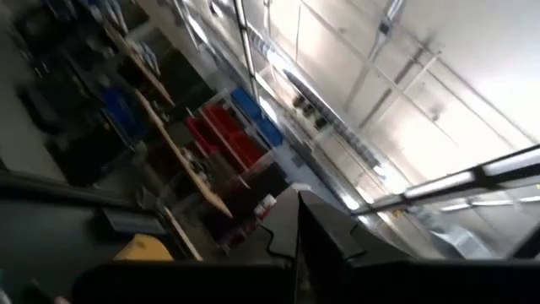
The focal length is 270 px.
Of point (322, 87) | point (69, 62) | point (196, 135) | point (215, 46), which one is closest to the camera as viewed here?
point (69, 62)

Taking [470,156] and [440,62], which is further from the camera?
[470,156]

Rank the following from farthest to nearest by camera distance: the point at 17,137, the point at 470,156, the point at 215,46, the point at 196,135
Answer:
the point at 215,46
the point at 196,135
the point at 470,156
the point at 17,137

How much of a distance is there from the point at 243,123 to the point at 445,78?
2.659 meters

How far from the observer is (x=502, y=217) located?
314.4 centimetres

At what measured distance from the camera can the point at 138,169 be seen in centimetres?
386.8

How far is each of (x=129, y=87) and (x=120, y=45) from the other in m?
0.505

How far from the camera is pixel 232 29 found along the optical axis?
4.582 metres

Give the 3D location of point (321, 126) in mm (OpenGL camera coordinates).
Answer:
(880, 497, -4806)

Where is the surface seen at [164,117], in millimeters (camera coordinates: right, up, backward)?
(-1411, 486, -3603)

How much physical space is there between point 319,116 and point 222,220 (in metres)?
2.458

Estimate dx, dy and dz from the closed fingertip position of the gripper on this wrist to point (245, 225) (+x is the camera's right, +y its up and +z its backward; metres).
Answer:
(-0.363, -0.915, -3.518)

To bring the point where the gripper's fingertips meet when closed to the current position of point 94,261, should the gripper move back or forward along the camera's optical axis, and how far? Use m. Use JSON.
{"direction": "forward", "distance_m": 0.325}

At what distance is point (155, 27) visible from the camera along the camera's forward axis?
4677mm

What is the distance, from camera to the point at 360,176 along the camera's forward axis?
182.75 inches

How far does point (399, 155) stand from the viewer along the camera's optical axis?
3862 mm

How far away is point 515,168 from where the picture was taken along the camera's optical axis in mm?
1710

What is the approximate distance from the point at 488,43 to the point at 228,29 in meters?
3.802

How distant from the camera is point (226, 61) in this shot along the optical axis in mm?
5032

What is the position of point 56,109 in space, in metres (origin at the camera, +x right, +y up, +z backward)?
(-1.987, 0.418, -2.501)

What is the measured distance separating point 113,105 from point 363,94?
3.143 meters

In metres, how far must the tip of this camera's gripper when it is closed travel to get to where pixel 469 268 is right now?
0.077

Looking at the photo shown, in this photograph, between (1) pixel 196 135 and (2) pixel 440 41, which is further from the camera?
(1) pixel 196 135

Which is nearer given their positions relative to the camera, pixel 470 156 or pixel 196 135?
pixel 470 156

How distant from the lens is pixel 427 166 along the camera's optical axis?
3.547 metres

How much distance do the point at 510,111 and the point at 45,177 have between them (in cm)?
376.3

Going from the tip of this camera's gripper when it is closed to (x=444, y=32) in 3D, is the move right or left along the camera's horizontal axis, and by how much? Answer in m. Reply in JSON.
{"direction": "right", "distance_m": 1.466}
